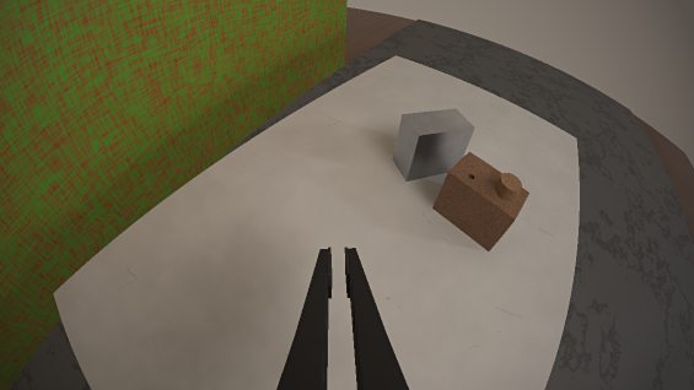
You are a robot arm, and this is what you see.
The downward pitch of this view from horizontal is 50 degrees.
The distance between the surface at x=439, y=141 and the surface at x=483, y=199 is 7.0 cm.
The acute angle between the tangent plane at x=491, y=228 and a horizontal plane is 90 degrees.
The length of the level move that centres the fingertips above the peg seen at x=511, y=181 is 15.3 cm.
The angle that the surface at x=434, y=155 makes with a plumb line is 0 degrees.
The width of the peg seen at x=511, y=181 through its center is 2.0 cm.
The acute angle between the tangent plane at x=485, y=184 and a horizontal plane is 0 degrees.
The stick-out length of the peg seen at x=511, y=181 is 1.2 cm.
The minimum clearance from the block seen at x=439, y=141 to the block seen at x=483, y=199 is 2.0 cm.
